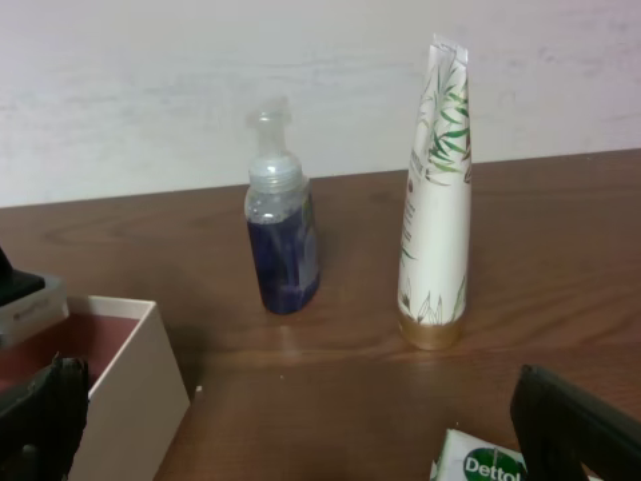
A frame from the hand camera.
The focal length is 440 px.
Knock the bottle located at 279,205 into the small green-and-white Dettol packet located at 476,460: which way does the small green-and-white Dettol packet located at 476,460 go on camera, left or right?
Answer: Right
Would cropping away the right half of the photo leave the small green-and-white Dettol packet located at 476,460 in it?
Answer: No
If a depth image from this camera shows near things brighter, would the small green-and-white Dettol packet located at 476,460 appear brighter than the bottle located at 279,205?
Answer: Yes
